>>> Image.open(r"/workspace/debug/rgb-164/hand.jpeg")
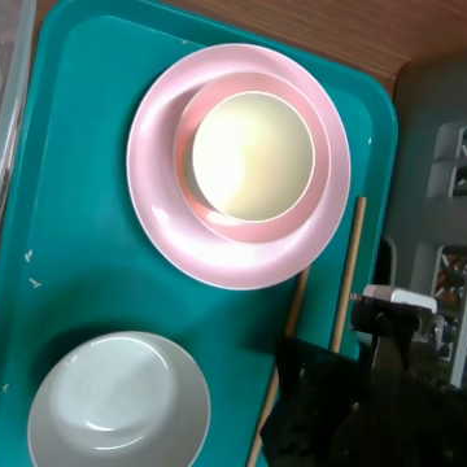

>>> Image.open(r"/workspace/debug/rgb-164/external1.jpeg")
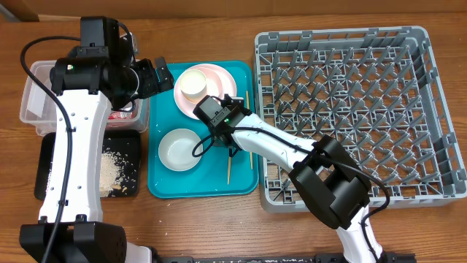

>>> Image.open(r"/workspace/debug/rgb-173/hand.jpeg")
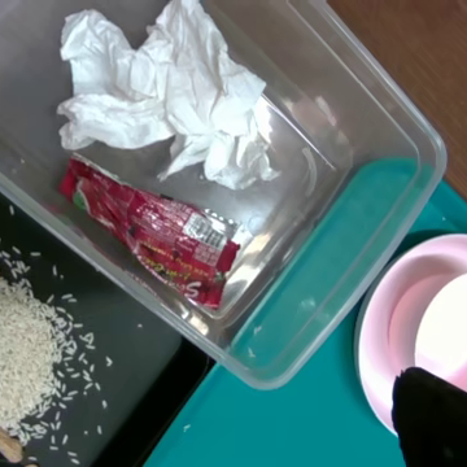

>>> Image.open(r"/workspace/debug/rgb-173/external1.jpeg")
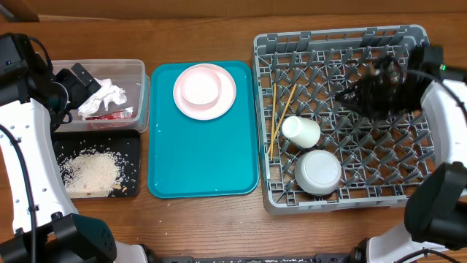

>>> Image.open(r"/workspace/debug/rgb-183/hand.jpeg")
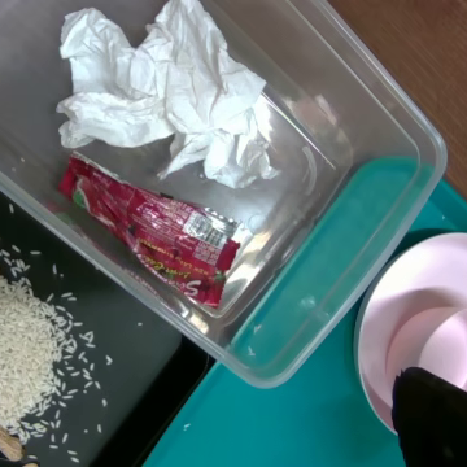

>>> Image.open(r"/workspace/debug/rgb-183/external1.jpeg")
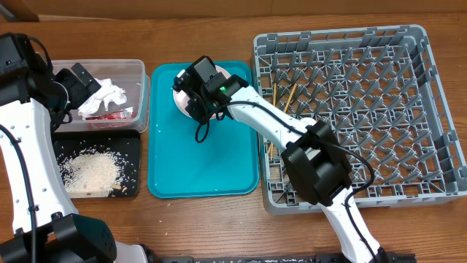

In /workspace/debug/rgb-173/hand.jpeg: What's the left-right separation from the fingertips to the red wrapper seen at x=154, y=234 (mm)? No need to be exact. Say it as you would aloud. twenty-eight millimetres to the left
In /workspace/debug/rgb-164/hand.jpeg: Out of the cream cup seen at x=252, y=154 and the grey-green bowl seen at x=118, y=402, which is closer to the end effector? the cream cup
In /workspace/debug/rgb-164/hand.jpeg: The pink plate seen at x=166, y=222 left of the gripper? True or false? true
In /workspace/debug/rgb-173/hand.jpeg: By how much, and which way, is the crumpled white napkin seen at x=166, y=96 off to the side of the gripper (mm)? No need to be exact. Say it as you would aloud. eighteen millimetres to the left
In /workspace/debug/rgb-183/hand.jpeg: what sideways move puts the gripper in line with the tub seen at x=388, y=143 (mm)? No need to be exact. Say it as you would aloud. one hundred twenty-eight millimetres to the right
